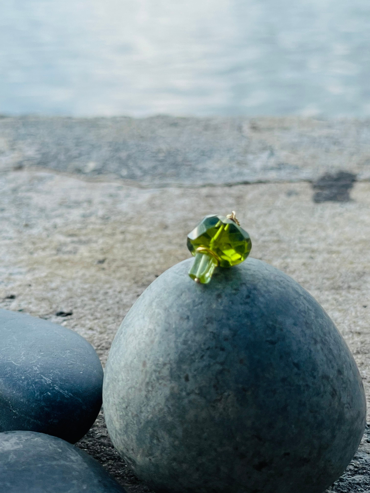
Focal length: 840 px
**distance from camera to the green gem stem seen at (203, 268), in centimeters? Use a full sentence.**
The range from the camera to the green gem stem seen at (203, 268) is 16.3 cm.

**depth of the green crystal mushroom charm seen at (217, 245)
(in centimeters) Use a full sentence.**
Along the camera's viewing axis, the green crystal mushroom charm seen at (217, 245) is 16.4 cm out.

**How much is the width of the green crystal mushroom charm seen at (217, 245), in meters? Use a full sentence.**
The green crystal mushroom charm seen at (217, 245) measures 0.011 m across.

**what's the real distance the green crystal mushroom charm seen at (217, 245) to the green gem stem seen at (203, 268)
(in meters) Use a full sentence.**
The straight-line distance between the green crystal mushroom charm seen at (217, 245) and the green gem stem seen at (203, 268) is 0.005 m.

